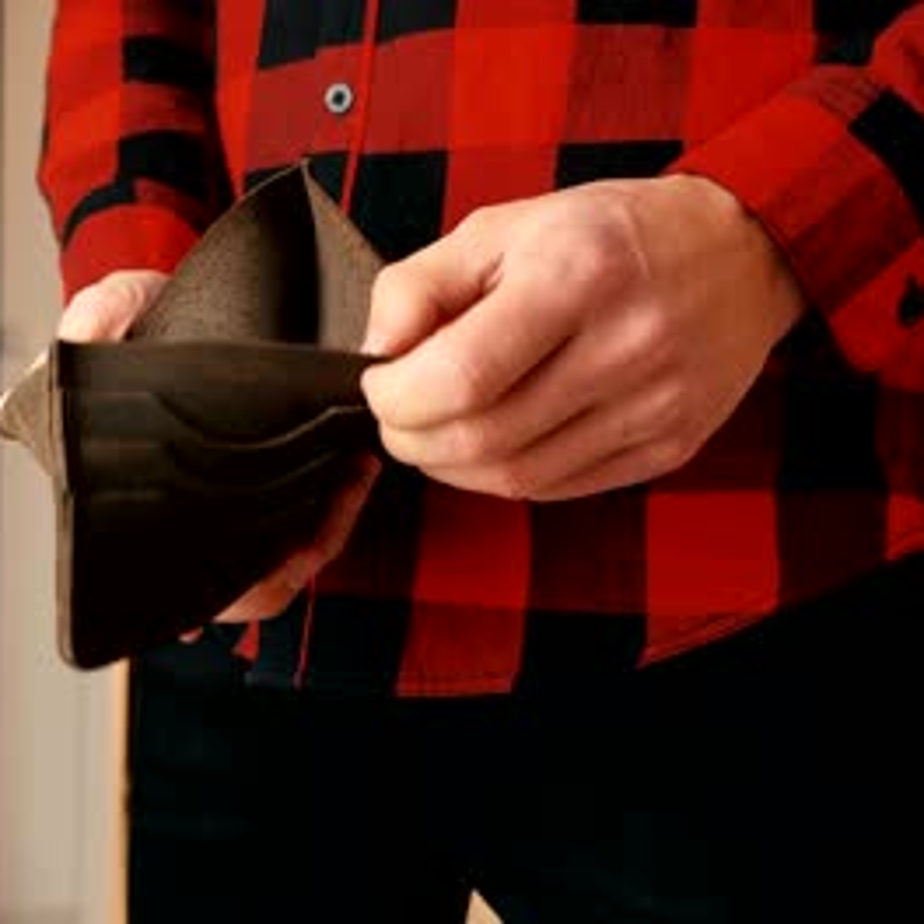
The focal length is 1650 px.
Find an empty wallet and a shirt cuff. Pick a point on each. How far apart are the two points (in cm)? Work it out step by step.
Empty wallet: pixel (204, 425), depth ≈ 46.2 cm
Shirt cuff: pixel (841, 215), depth ≈ 45.3 cm
Gap across the image ≈ 18.5 cm
Depth gap = 46.2 − 45.3 = 0.9 cm
Straight-line distance = √(gap across the image² + depth gap²) = √(18.5² + 0.9²) = 18.5 cm
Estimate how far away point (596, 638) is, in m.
0.518
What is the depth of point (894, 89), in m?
0.466
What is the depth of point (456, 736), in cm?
54.4
